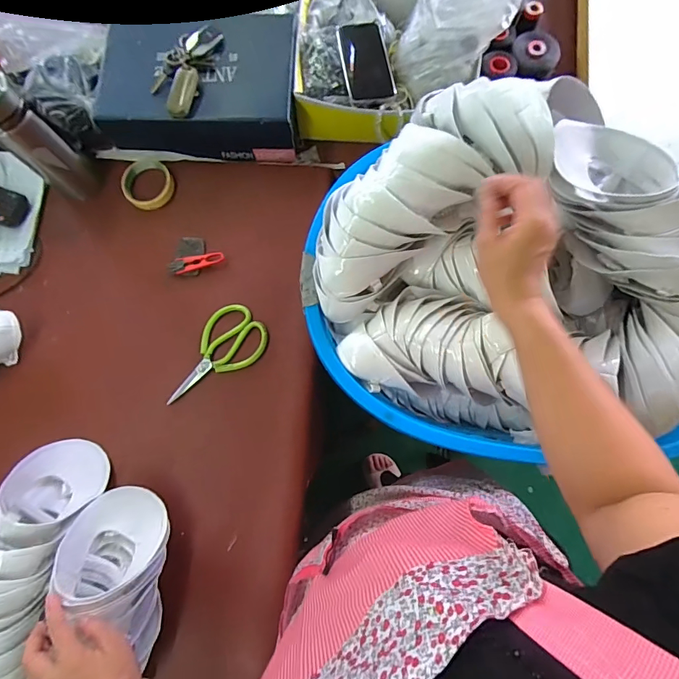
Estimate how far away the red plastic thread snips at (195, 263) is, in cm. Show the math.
Edge pixels: (171, 269), (225, 258)
Physical span ≈ 9.2 cm
Span in pixels = √((225 − 171)² + (269 − 258)²) = 55 px
Focal length ≈ 420 px
Distance = focal length × physical span ÷ span in pixels = 420 × 9.2 ÷ 55 = 70.3 cm
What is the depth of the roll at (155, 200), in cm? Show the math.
Edge pixels: (120, 185), (175, 185)
Physical span ≈ 9.9 cm
Span in pixels = 175 − 120 = 55 px
Distance = focal length × physical span ÷ span in pixels = 420 × 9.9 ÷ 55 = 75.6 cm
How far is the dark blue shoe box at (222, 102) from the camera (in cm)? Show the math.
Edge pixels: (96, 90), (292, 89)
Physical span ≈ 33.7 cm
Span in pixels = √((292 − 96)² + (90 − 89)²) = 196 px
Distance = focal length × physical span ÷ span in pixels = 420 × 33.7 ÷ 196 = 72.2 cm
